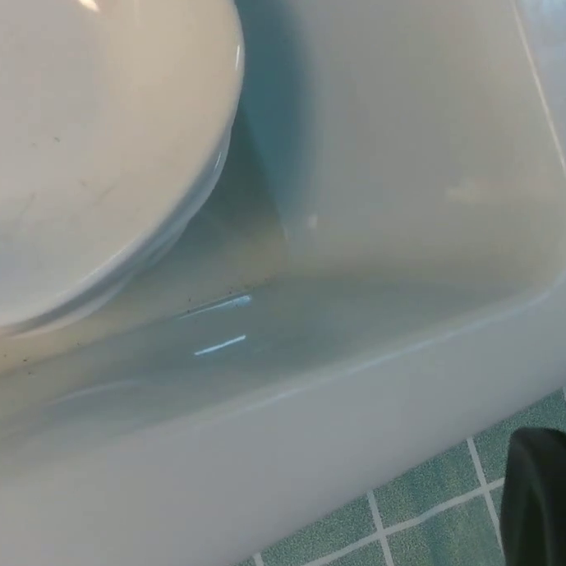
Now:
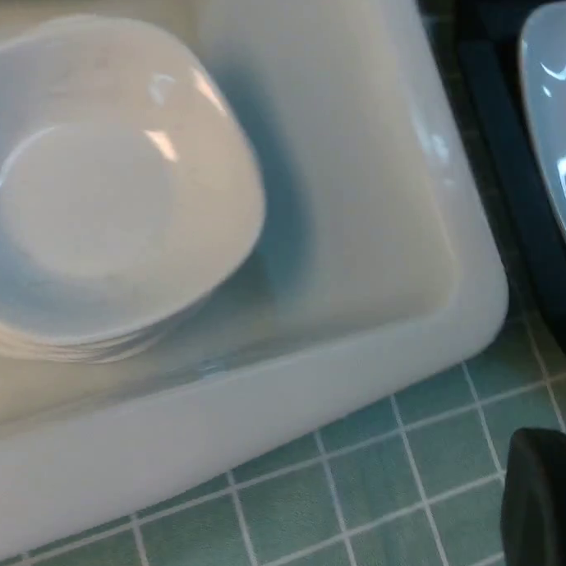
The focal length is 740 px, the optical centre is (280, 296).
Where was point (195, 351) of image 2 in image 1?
[172, 300]
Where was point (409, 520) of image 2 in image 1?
[463, 511]
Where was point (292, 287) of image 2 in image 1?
[304, 207]
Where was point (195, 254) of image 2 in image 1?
[153, 174]
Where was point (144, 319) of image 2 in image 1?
[73, 281]
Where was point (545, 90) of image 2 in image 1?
out of view
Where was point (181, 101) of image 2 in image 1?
out of view
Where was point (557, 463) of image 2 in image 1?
on the gripper
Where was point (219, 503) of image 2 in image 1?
hidden
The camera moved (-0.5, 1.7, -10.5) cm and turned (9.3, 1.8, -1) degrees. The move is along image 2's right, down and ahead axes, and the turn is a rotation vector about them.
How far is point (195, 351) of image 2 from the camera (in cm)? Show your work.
Same point in image 1: (172, 300)
Lens distortion: small
Without the rotation = (172, 300) rotated by (-9.3, -1.8, 1) degrees = (145, 419)
Shift in y = 419 − 351 = 68 px
Pixels from centre = 419 − 296 = 123 px
Depth = (focal length × move down − pixels from centre × move ahead) ÷ shift = (740 × 1.7 − 123 × (-10.5)) ÷ 68 = (1258 − (-1291.5)) ÷ 68 = 2549.5 ÷ 68 = 37.5 cm
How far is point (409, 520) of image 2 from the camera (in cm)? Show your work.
Same point in image 1: (463, 511)
Lens distortion: small
Without the rotation = (463, 511) rotated by (-9.3, -1.8, 1) degrees = (444, 650)
Shift in y = 650 − 520 = 130 px
Pixels from centre = 650 − 296 = 354 px
Depth = (focal length × move down − pixels from centre × move ahead) ÷ shift = (740 × 1.7 − 354 × (-10.5)) ÷ 130 = (1258 − (-3717)) ÷ 130 = 4975 ÷ 130 = 38.3 cm
